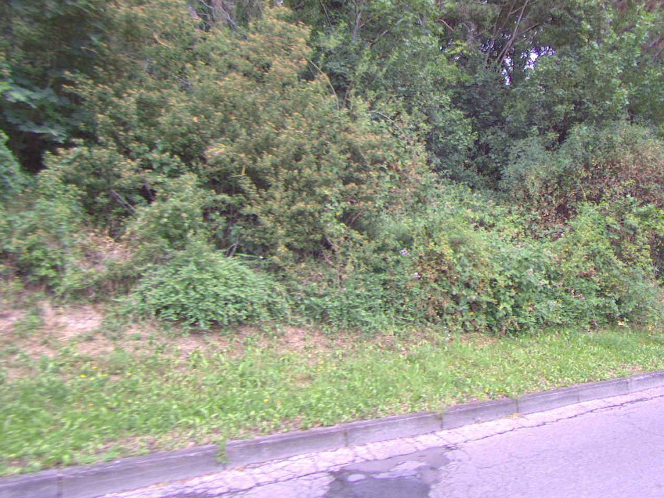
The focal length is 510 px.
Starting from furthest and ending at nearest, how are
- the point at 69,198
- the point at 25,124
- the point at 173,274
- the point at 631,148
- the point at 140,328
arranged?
the point at 631,148
the point at 25,124
the point at 69,198
the point at 173,274
the point at 140,328

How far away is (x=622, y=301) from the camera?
813 cm

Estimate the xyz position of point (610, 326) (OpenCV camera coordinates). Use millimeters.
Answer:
(4201, 1118, 7445)

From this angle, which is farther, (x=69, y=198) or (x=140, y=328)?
(x=69, y=198)

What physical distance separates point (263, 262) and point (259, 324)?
1061mm

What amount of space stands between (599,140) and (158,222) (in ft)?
26.8

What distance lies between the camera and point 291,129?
20.1 feet

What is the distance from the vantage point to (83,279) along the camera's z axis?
5.50m

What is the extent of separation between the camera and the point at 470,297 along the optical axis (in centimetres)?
708

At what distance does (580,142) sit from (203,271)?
7.70m

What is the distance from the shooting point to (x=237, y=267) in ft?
19.1

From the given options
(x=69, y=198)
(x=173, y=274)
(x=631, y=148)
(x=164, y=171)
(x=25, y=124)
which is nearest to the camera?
(x=173, y=274)

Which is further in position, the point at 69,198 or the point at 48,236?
the point at 69,198

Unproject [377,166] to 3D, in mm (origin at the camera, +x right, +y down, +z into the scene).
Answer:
(597, -1030, 6663)

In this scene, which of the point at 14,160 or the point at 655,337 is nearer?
the point at 14,160

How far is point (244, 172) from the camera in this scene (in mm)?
6208

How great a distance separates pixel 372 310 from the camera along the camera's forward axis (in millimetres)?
6365

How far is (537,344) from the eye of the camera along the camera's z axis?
257 inches

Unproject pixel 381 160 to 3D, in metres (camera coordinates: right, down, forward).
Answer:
(0.65, -1.12, 6.73)

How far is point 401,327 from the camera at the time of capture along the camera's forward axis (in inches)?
252

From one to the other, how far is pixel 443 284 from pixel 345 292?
56.6 inches

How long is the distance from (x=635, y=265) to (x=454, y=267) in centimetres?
375

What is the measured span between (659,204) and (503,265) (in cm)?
341
